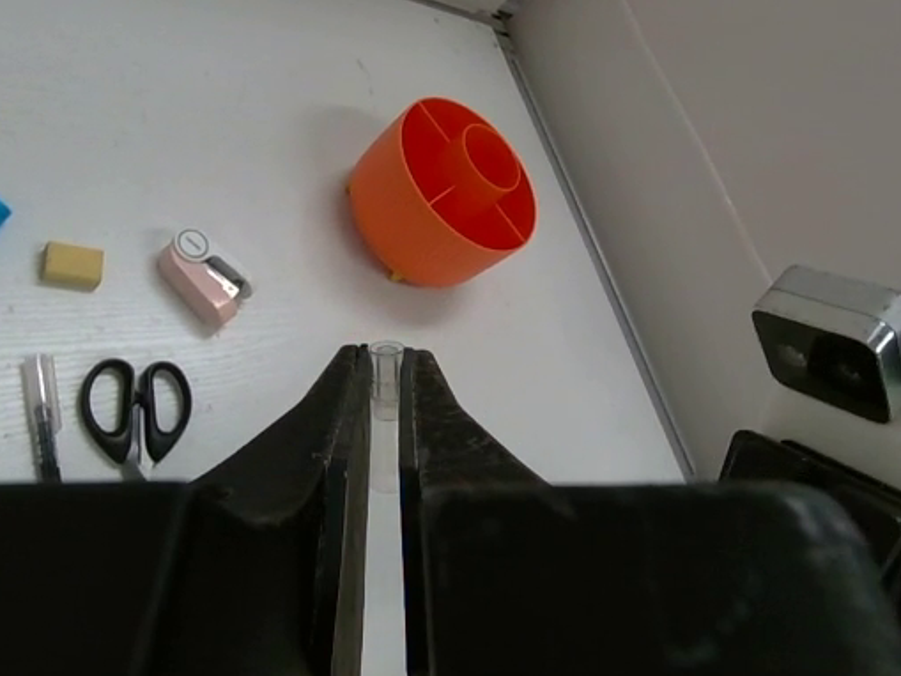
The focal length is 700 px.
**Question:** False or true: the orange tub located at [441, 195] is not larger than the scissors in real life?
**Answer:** false

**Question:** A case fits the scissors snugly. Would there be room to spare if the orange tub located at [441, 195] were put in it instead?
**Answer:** no

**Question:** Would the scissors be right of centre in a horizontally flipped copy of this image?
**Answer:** yes

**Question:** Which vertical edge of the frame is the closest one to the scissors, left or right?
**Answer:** left

